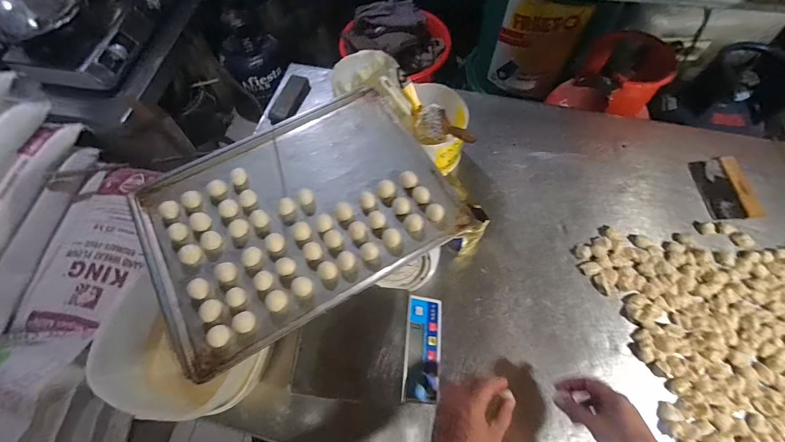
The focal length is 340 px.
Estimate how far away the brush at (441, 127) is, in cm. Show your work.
Opposite edges: (417, 139), (475, 136)
Real span across the line of sight ≈ 11.6 cm
Span in pixels = sqrt((475 - 417)^2 + (139 - 136)^2) = 58 px
Distance = focal length * real span / span in pixels = 340 * 11.6 / 58 = 68.0 cm
